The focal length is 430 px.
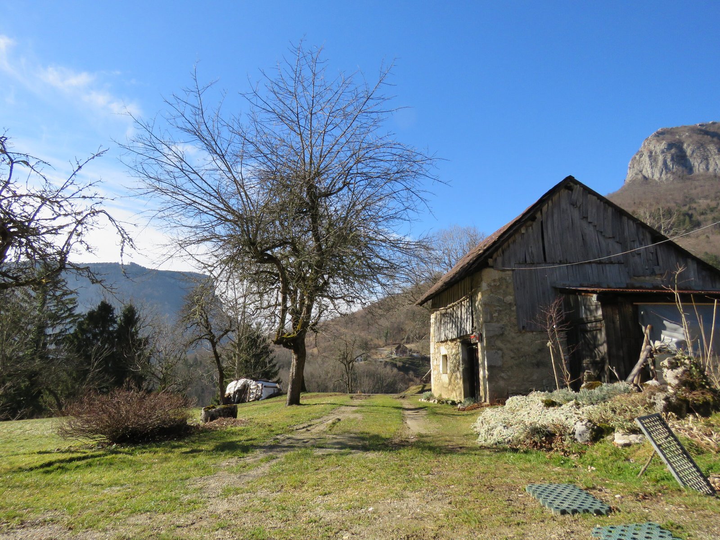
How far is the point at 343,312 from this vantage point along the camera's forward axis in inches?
574

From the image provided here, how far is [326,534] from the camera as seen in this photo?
4094 millimetres

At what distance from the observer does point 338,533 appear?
13.4 ft

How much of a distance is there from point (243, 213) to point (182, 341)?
13.2m

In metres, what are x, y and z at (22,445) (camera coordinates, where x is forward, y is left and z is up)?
(10.14, 7.91, -4.11)

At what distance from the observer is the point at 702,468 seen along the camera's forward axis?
510 centimetres

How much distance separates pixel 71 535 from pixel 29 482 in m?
3.09

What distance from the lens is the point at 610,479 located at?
5383 mm

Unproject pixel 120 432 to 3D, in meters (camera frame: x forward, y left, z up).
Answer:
(8.96, 4.95, -3.36)

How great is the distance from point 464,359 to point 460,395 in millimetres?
1368

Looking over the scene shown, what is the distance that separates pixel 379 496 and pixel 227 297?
890 cm

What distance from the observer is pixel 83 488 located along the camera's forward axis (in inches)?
239

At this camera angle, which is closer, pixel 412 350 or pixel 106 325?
pixel 106 325

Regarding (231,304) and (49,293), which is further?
(231,304)

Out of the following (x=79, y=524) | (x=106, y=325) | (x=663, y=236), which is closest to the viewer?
(x=79, y=524)

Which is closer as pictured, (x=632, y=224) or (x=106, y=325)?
(x=632, y=224)

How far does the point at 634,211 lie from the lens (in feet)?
128

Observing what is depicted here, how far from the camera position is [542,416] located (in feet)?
26.2

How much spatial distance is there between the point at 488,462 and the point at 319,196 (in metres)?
8.13

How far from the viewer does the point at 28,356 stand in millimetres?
25828

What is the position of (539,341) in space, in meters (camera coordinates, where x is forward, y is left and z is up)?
(14.13, -5.85, -2.34)

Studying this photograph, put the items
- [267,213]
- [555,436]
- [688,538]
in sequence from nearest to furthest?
[688,538], [555,436], [267,213]

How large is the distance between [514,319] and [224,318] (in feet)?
37.3
